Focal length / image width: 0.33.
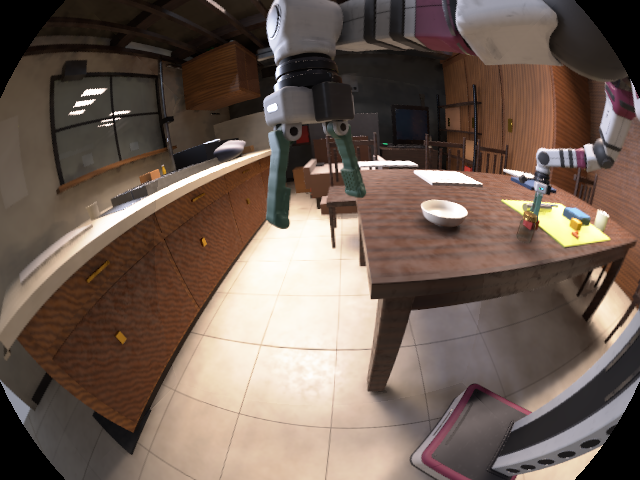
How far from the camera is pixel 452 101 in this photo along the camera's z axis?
2.81 m

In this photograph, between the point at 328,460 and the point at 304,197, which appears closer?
the point at 328,460

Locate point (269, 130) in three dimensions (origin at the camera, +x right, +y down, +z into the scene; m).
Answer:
(-0.871, -1.889, 3.232)

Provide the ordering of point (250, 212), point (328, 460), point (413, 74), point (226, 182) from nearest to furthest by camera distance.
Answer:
point (328, 460)
point (226, 182)
point (250, 212)
point (413, 74)

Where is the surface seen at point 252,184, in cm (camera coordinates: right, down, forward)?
(-79.2, -65.1, 233.0)

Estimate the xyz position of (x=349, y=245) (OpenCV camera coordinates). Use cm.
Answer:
(28.6, 5.3, 203.3)

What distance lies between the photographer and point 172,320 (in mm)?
1026

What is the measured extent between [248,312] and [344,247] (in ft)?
3.52

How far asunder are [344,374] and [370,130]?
3366mm

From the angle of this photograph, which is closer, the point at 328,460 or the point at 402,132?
the point at 328,460

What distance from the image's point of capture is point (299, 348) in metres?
1.09

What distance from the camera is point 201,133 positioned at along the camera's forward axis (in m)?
3.21

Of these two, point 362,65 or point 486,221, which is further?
point 362,65

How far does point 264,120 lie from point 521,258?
12.419 feet

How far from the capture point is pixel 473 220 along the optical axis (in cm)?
60.4

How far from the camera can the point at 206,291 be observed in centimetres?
142.5

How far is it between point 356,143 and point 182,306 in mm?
2082

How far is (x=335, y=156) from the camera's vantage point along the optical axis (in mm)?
2053

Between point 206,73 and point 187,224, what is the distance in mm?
2633

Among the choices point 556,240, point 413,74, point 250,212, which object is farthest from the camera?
point 413,74

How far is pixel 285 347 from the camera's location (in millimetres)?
1106

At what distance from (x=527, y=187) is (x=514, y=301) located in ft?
2.73

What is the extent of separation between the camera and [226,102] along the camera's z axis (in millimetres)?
2797
